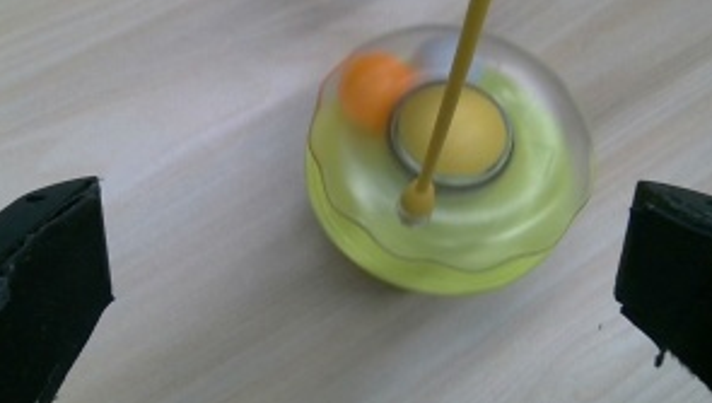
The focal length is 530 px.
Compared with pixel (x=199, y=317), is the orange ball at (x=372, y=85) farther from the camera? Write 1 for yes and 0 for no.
0

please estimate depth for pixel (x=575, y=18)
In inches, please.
9.5 inches

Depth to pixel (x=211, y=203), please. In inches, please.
8.0 inches

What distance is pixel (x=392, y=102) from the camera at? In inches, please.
6.3 inches

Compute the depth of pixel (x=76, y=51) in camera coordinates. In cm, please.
21.3 centimeters

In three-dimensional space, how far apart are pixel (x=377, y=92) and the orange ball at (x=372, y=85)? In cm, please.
0.3 centimeters

